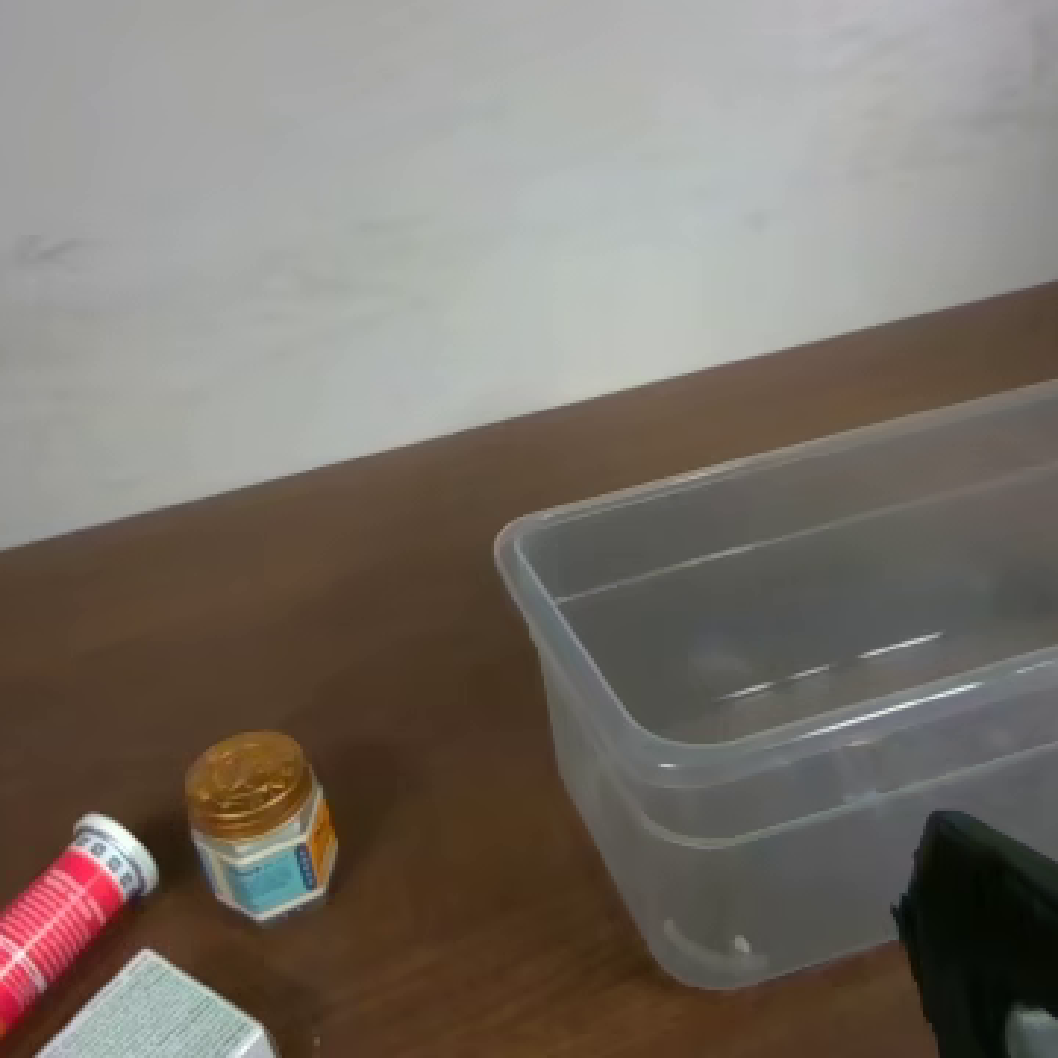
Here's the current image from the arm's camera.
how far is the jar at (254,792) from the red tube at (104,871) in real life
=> ~6.1 cm
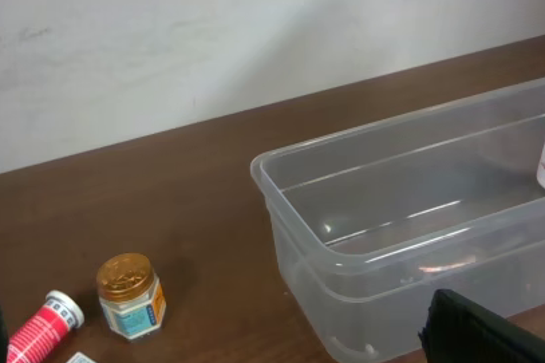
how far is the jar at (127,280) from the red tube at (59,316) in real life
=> ~6.1 cm
